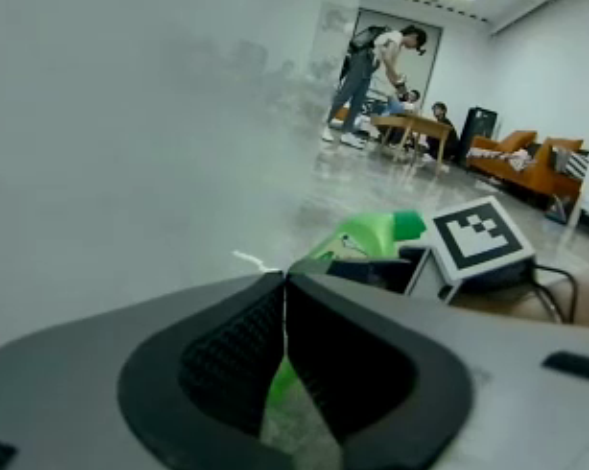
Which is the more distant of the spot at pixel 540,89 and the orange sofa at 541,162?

It would be the spot at pixel 540,89.

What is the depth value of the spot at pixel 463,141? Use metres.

Looks like 4.25 meters.

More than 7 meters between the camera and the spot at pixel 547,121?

No

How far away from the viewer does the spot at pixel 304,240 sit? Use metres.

About 0.65 meters.

